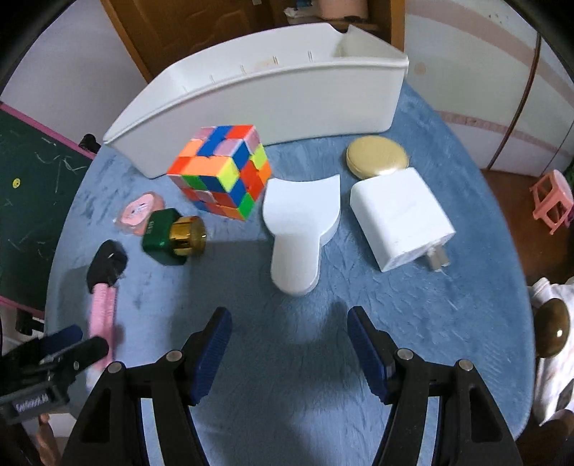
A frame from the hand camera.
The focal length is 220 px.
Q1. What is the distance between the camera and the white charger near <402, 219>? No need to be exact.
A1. 11 centimeters.

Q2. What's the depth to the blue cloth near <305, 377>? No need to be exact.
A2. 11 centimeters.

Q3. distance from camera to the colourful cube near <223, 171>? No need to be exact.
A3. 12 centimeters.

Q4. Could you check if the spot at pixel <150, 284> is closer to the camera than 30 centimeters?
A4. Yes.

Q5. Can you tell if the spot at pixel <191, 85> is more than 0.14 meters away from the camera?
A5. Yes.

